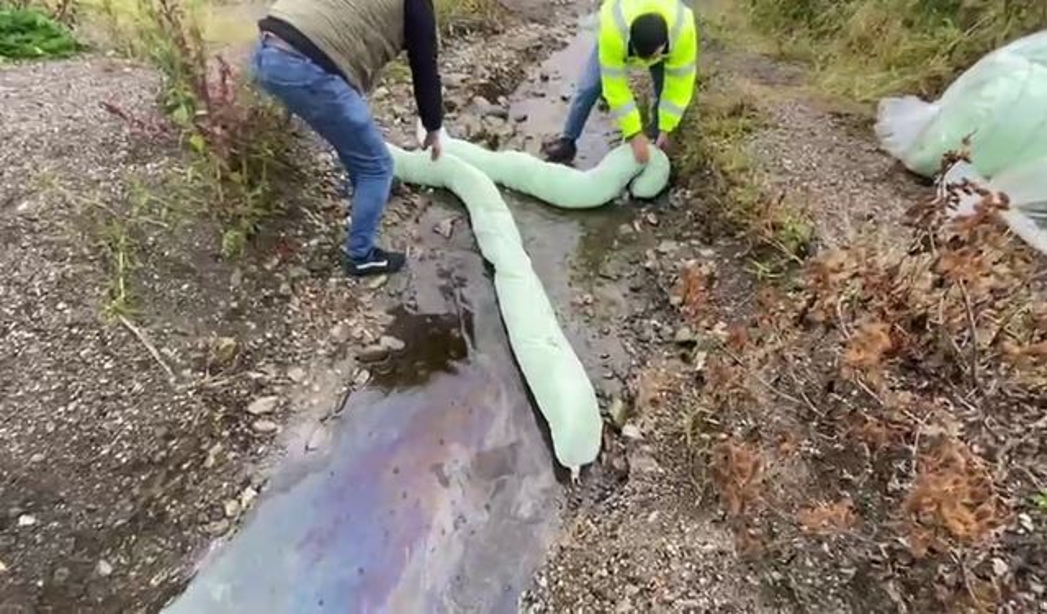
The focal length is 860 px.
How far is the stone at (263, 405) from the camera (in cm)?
371.5
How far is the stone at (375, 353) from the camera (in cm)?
407.4
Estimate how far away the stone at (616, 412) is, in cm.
382.0
